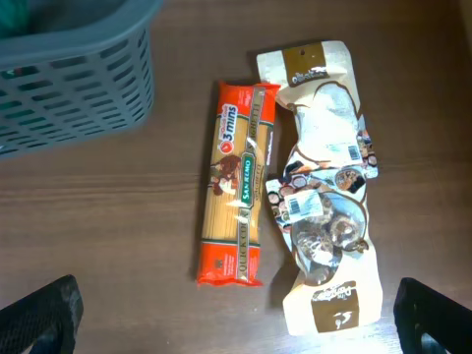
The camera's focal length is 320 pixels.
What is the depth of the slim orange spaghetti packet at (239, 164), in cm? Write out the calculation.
Physical span ≈ 28.0 cm
Opposite edges: (229, 283), (246, 86)
Apparent span = √((246 - 229)² + (283 - 86)²) = 198 px
Depth = focal length × physical span / apparent span = 320 × 28.0 / 198 = 45.3 cm
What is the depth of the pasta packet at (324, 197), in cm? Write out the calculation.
Physical span ≈ 43.3 cm
Opposite edges: (303, 46), (343, 329)
Apparent span = √((343 - 303)² + (329 - 46)²) = 286 px
Depth = focal length × physical span / apparent span = 320 × 43.3 / 286 = 48.4 cm
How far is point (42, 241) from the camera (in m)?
0.439
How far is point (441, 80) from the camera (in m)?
0.566
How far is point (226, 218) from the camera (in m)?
0.437
